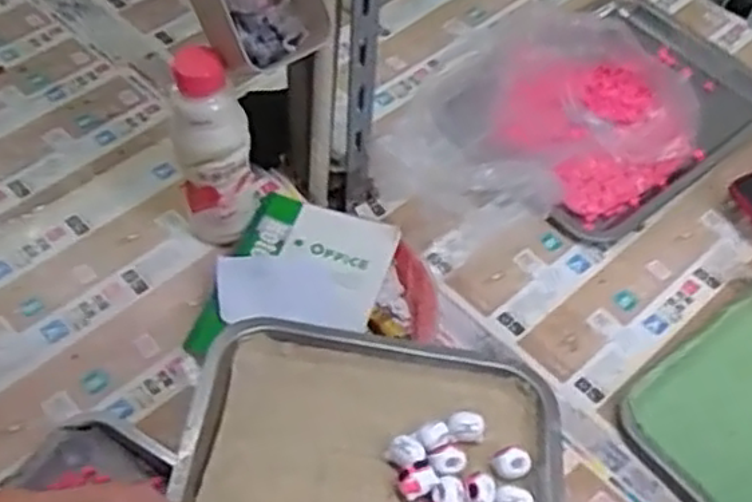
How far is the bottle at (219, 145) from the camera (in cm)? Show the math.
Edges: (194, 45), (227, 246)
Real size ≈ 18.2 cm
Size in the image = √((227 − 194)² + (246 − 45)²) = 204 px
Focal length ≈ 840 px
Distance from the camera = focal length × real size / size in the image = 840 × 18.2 / 204 = 74.9 cm
